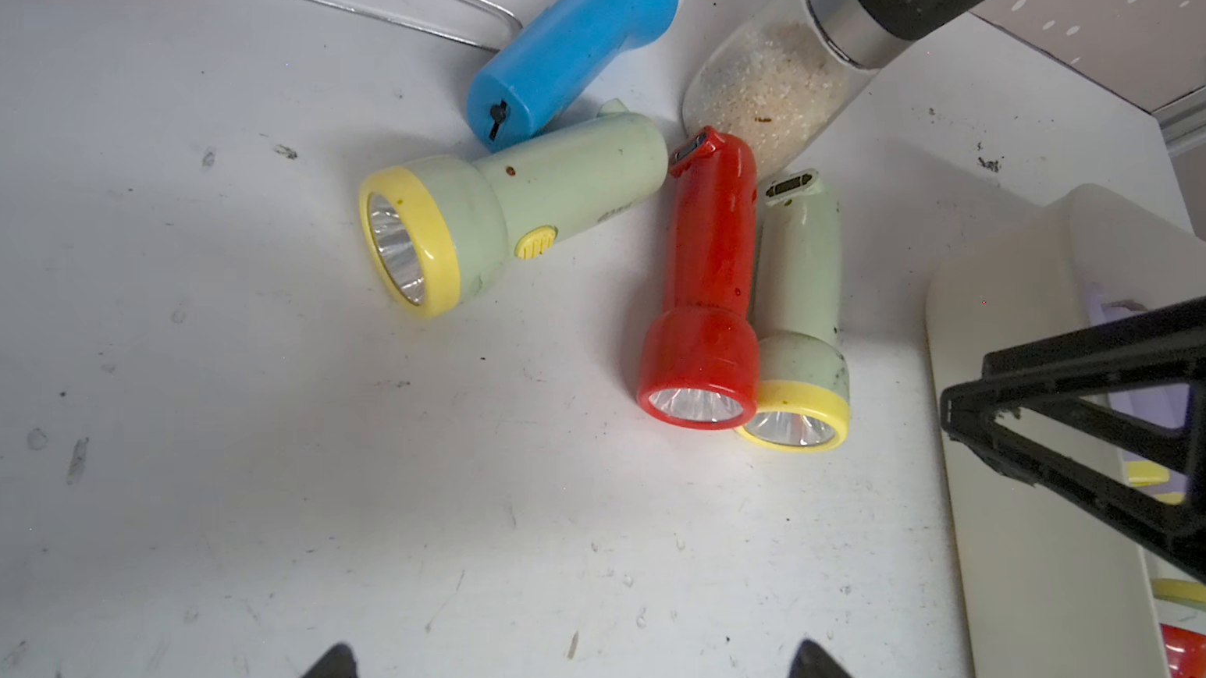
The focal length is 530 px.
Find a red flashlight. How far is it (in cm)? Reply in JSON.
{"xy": [702, 290], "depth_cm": 20.3}
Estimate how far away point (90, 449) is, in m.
0.146
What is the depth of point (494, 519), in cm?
18.5
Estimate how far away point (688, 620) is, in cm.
20.5
